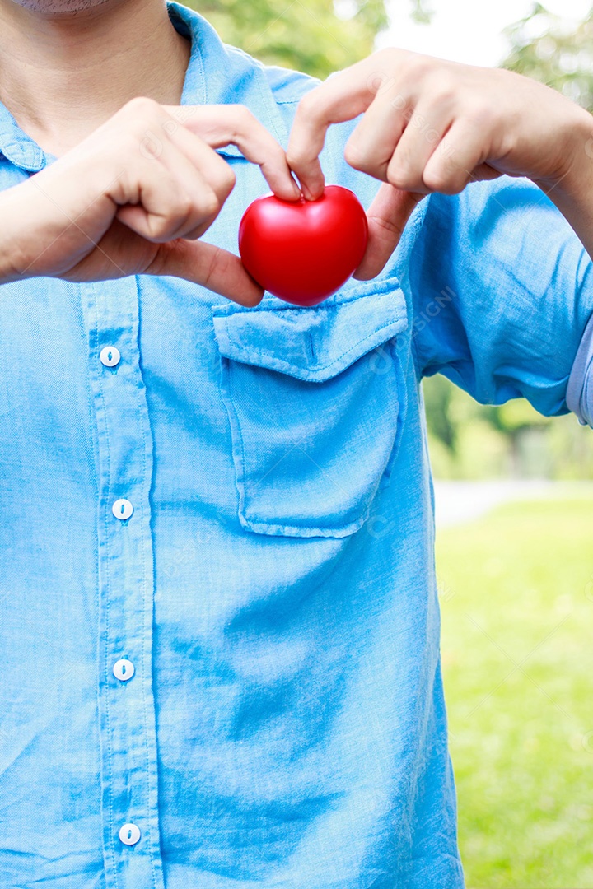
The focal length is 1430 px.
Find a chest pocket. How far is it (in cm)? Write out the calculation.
Pixel: (312, 407)
Opposite edges: (294, 535), (328, 304)
Size in pixels = sqrt((328 - 294)^2 + (535 - 304)^2) = 233 px
Real size: about 14.0 cm
Distance = focal length * real size / size in pixels = 1430 * 14.0 / 233 = 85.9 cm
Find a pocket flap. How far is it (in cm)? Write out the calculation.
Pixel: (312, 331)
Opposite edges: (220, 345), (406, 317)
Size in pixels = sqrt((406 - 220)^2 + (345 - 317)^2) = 188 px
Real size: about 11.4 cm
Distance = focal length * real size / size in pixels = 1430 * 11.4 / 188 = 86.7 cm
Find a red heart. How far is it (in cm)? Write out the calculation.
Pixel: (303, 244)
Opposite edges: (243, 259), (367, 226)
Size in pixels = sqrt((367 - 243)^2 + (259 - 226)^2) = 128 px
Real size: about 7.1 cm
Distance = focal length * real size / size in pixels = 1430 * 7.1 / 128 = 79.3 cm
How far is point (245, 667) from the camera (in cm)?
82.6
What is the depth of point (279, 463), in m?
0.853
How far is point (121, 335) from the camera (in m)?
0.837
